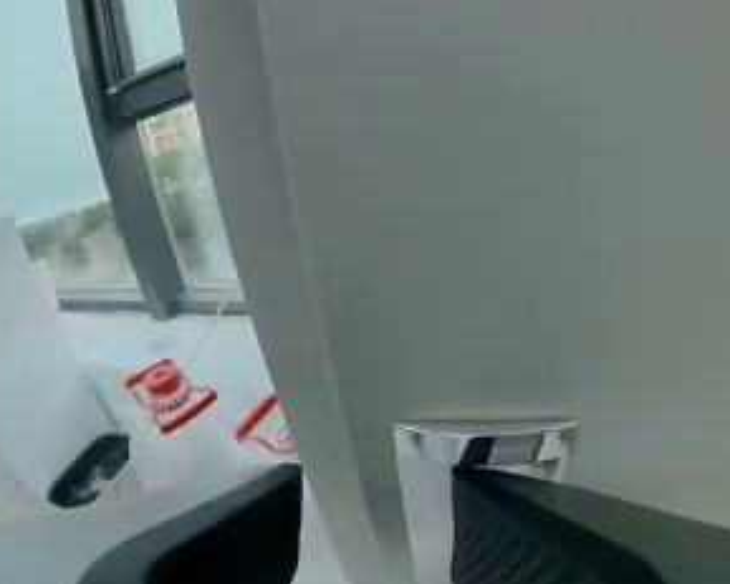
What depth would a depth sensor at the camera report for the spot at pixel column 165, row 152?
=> Measured from the camera, the spot at pixel column 165, row 152 is 39.8in away.
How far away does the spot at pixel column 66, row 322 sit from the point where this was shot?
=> The camera is separated from the spot at pixel column 66, row 322 by 51.2in.
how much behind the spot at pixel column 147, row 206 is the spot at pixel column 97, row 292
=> Behind the spot at pixel column 147, row 206, at a greater camera distance, sits the spot at pixel column 97, row 292, by 12.1in.
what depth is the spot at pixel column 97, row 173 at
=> Along the camera's viewing axis, the spot at pixel column 97, row 173 is 42.7in out.
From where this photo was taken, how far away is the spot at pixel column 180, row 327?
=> The camera sees the spot at pixel column 180, row 327 at a depth of 42.9in.
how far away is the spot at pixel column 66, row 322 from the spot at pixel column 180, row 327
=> Between the spot at pixel column 180, row 327 and the spot at pixel column 66, row 322, the distance is 25.9in.
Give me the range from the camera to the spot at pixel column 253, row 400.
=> Along the camera's viewing axis, the spot at pixel column 253, row 400 is 23.8in out.
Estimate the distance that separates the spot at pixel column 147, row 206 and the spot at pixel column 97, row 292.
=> The straight-line distance between the spot at pixel column 147, row 206 and the spot at pixel column 97, row 292 is 22.8in.
